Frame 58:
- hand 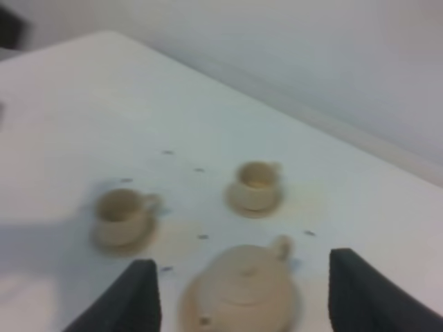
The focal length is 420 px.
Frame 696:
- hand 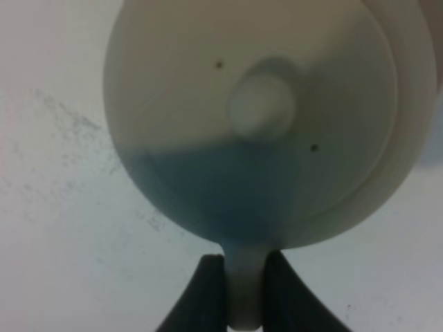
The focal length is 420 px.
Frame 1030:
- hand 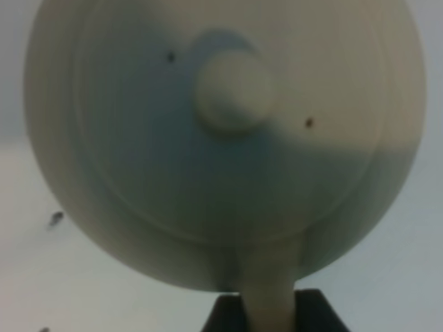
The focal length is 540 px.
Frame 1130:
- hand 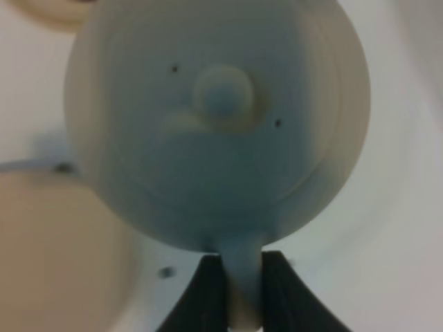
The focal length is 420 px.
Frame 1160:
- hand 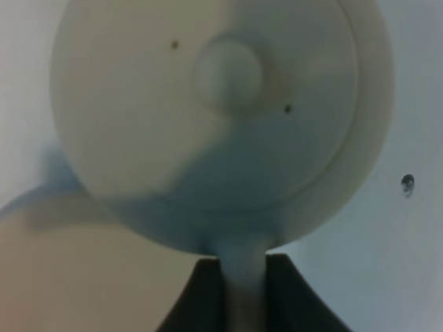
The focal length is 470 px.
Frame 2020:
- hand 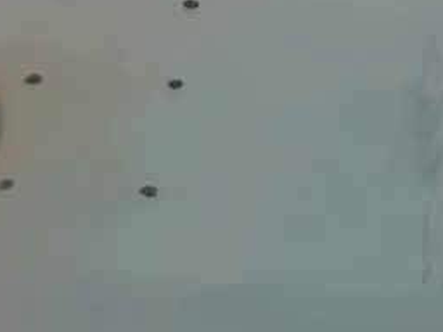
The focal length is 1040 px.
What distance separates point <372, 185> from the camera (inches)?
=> The distance between the lens and point <372, 185> is 18.7 in.
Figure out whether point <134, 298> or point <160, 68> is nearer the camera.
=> Looking at point <160, 68> and point <134, 298>, the camera sits closer to point <134, 298>.
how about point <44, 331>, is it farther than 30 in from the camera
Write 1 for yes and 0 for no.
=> 0
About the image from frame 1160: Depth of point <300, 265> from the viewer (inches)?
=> Point <300, 265> lies at roughly 7.6 in from the camera.
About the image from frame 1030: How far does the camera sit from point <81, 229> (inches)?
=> Point <81, 229> lies at roughly 9.9 in from the camera.
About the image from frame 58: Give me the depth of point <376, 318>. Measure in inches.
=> Measured from the camera, point <376, 318> is 3.3 in away.
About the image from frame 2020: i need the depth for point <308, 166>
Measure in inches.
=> Point <308, 166> lies at roughly 19.1 in from the camera.
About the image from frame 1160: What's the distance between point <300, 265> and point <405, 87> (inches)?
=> A straight line from point <300, 265> to point <405, 87> would be 3.2 in long.
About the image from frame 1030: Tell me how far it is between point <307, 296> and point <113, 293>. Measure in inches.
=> Measured in 3D, the distance from point <307, 296> to point <113, 293> is 8.2 in.
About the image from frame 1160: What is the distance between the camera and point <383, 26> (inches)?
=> The depth of point <383, 26> is 6.9 in.
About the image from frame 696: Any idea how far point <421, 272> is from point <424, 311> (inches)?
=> Point <424, 311> lies at a distance from point <421, 272> of about 0.8 in.
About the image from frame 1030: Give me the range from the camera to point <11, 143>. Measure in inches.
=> Looking through the camera, point <11, 143> is about 7.9 in away.
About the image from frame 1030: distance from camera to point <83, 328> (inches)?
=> Looking through the camera, point <83, 328> is about 11.6 in away.
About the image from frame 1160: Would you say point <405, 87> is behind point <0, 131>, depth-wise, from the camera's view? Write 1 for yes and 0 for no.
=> 1
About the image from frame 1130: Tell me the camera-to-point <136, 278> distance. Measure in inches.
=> The z-distance from the camera to point <136, 278> is 9.9 in.
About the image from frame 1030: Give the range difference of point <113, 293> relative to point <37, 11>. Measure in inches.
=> How much farther point <113, 293> is than point <37, 11> from the camera: 4.7 in.
